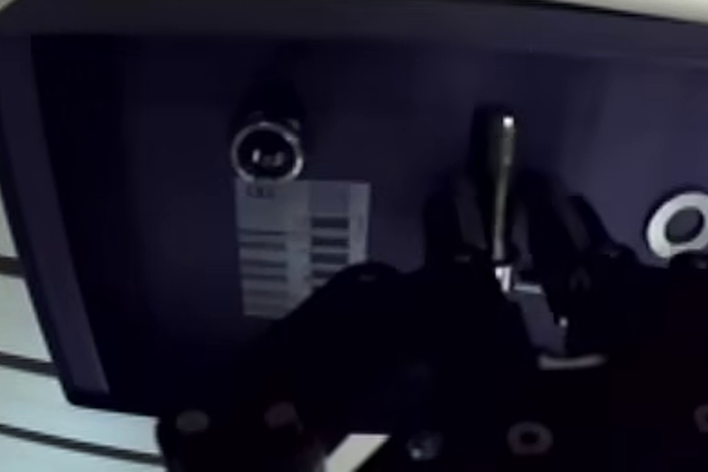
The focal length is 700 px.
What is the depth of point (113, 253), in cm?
18.8
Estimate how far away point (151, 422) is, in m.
0.244
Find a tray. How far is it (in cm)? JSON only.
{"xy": [19, 198], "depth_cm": 15.6}
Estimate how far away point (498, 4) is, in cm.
16.1
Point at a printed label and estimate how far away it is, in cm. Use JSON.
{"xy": [302, 244], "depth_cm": 19.3}
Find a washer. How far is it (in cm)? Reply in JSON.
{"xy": [681, 226], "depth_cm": 19.0}
